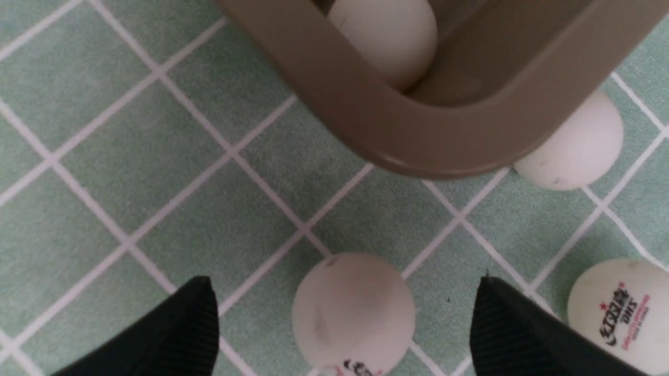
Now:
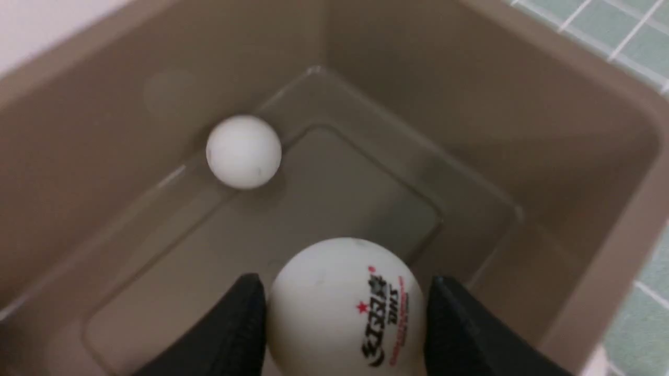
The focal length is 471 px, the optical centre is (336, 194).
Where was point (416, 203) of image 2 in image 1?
out of view
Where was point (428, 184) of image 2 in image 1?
out of view
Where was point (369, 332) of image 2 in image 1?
moved
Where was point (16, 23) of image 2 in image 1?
out of view
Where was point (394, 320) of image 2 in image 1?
moved
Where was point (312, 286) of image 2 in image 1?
moved
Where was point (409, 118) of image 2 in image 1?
out of view
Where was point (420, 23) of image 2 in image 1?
out of view
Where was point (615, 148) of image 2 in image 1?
out of view
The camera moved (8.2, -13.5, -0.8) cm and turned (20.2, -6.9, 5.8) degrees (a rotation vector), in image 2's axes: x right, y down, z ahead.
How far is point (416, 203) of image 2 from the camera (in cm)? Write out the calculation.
Match in image 1: out of view, so can't triangulate
Depth ≈ 28.2 cm
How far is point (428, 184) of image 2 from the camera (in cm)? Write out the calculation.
Match in image 1: out of view, so can't triangulate
Depth ≈ 28.9 cm
